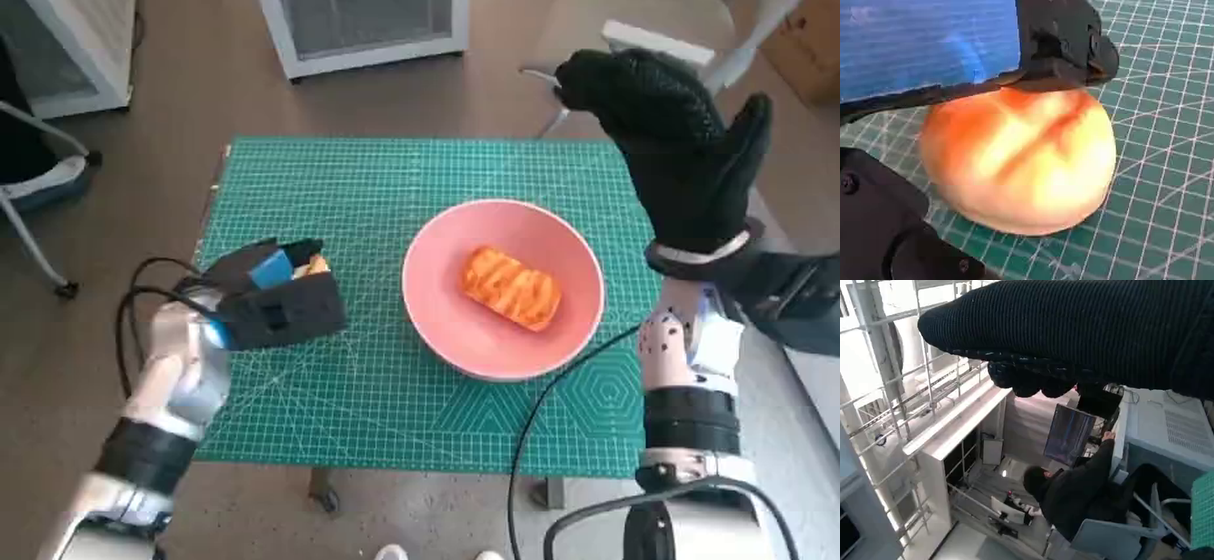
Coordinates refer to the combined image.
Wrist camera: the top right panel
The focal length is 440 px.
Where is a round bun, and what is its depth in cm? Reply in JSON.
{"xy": [1022, 161], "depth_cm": 15.3}
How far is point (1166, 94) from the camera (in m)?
0.218
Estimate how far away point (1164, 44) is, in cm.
24.2
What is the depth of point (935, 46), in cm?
7.3
